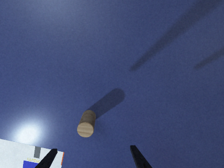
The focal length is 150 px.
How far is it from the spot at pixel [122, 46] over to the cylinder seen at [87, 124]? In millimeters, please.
About 114 mm
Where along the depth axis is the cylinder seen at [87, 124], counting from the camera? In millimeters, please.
About 170 mm
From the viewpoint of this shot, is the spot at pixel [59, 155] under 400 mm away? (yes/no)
Yes
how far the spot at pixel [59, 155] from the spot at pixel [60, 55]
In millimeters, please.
About 158 mm
